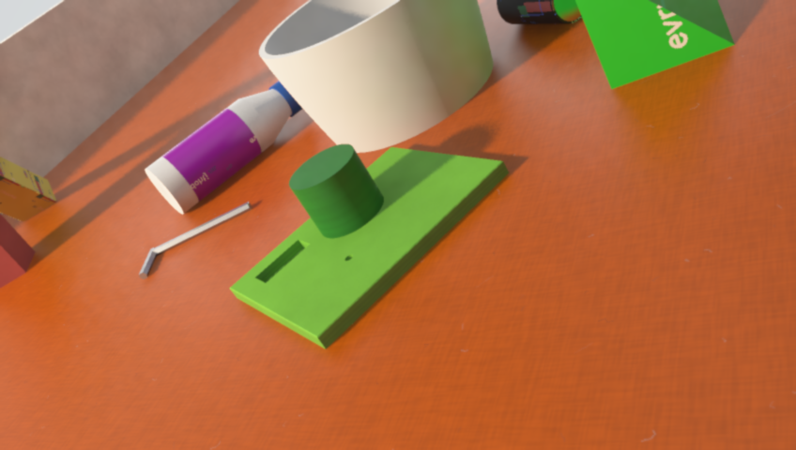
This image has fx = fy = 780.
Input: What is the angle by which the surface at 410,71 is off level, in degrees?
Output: 81 degrees
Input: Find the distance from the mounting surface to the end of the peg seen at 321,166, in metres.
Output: 0.03m
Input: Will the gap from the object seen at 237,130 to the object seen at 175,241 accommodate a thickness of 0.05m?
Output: no
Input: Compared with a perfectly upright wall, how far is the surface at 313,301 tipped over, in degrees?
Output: 90 degrees
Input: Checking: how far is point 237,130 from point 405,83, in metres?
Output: 0.18m
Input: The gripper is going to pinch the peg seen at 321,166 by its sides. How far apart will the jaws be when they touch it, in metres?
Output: 0.04m
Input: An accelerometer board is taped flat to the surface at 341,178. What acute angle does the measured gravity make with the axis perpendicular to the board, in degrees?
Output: 90 degrees
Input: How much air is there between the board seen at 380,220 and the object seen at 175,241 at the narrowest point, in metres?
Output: 0.09m
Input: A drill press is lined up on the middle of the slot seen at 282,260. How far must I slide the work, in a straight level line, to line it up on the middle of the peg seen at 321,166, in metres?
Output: 0.05m
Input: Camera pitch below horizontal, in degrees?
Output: 27 degrees
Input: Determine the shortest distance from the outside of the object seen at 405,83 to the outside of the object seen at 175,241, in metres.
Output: 0.07m
